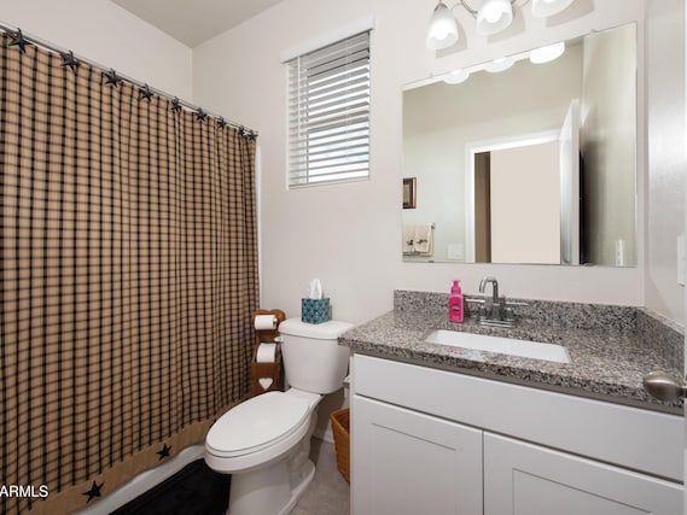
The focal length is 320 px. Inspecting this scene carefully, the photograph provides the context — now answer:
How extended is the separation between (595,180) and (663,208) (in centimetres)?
32

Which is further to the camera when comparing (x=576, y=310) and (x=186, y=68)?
(x=186, y=68)

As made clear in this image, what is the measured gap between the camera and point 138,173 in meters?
1.44

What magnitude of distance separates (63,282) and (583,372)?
172cm

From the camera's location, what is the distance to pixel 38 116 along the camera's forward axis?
1.15 m

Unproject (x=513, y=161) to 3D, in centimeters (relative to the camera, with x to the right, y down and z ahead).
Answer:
(72, -41, 133)

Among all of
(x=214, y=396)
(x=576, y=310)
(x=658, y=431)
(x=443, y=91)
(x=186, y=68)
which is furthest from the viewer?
(x=186, y=68)

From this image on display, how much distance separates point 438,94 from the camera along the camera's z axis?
148 cm

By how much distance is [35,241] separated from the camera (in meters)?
1.15

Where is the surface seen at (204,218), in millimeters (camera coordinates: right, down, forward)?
(-737, -205, 1697)

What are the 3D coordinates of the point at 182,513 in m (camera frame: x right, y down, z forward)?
(-0.67, 1.07, 1.33)

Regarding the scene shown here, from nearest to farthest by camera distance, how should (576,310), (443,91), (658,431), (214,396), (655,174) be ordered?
(658,431) → (655,174) → (576,310) → (443,91) → (214,396)

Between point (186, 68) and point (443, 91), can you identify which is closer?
point (443, 91)

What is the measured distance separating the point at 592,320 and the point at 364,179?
1162 mm

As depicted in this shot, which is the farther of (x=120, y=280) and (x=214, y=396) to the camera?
(x=214, y=396)

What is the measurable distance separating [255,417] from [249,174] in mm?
1371

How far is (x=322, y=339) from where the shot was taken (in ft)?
5.04

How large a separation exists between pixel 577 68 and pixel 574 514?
147cm

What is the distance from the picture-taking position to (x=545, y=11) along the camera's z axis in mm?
1177

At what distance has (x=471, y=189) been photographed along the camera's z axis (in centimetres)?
142

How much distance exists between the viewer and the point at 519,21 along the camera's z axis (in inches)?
51.1

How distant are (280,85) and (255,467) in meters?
2.00

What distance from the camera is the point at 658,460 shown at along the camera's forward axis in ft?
2.29
